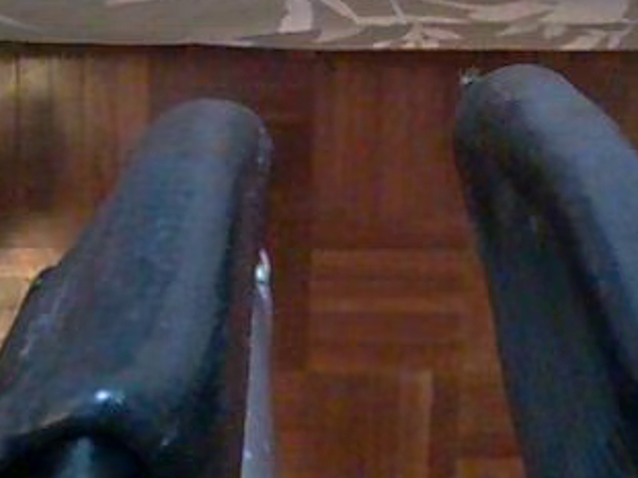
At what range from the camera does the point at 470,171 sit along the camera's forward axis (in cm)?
9.5

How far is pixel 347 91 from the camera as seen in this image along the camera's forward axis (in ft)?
2.171

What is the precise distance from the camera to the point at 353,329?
2.338 ft

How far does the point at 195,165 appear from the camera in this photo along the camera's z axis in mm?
75

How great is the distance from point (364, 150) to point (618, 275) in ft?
2.037

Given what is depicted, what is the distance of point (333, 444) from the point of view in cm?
73.5

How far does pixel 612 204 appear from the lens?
66 millimetres

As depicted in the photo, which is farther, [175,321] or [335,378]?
[335,378]

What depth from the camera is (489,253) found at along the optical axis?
3.56 inches

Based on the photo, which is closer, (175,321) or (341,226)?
(175,321)

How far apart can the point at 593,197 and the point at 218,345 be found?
0.107 feet

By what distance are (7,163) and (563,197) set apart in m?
0.652

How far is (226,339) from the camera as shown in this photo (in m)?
0.064

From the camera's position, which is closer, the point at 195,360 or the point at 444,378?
the point at 195,360

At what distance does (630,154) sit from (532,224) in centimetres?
1.1

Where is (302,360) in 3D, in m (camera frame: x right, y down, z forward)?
(-0.014, 0.103, 0.718)

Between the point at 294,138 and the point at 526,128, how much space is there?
600 mm

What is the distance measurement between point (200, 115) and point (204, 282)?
0.083 feet

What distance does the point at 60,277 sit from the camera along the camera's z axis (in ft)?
0.216

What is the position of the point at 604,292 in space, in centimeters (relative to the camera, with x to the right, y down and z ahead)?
(2.1, 0.4, 6.1)

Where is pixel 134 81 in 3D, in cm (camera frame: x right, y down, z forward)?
(-14.6, -12.5, 65.1)
